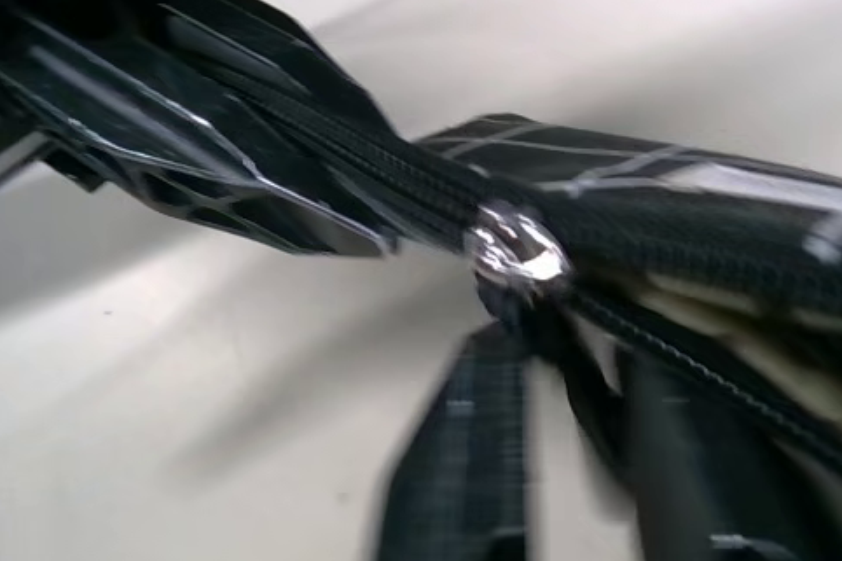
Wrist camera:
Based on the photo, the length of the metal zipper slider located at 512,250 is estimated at 14 mm.
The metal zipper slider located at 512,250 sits 81 mm from the camera.
